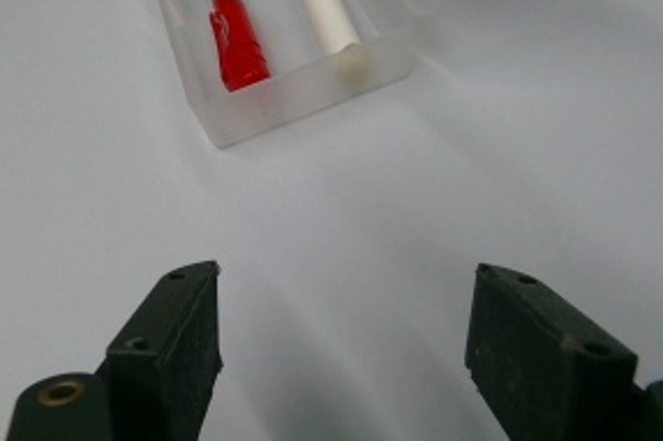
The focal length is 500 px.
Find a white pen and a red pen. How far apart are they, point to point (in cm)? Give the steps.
White pen: at (326, 19), depth ≈ 16.8 cm
Red pen: at (236, 40), depth ≈ 17.5 cm
Difference in the image plane ≈ 3.1 cm
Depth difference = 17.5 - 16.8 = 0.7 cm
Distance = √(difference in the image plane² + depth difference²) = √(3.1² + 0.7²) = 3.2 cm
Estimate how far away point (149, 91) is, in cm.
18.6
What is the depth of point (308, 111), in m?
0.164
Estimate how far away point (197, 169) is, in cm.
16.4
